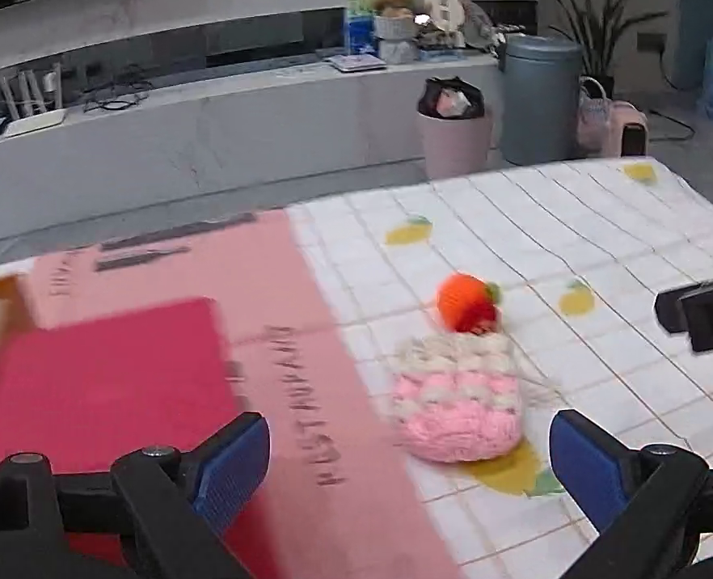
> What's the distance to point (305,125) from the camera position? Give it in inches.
67.7 in
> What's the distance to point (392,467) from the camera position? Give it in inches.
13.6 in
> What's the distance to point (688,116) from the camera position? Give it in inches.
88.5 in
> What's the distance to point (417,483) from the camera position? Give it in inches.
13.2 in
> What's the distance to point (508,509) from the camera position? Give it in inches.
12.3 in
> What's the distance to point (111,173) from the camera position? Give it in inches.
63.9 in
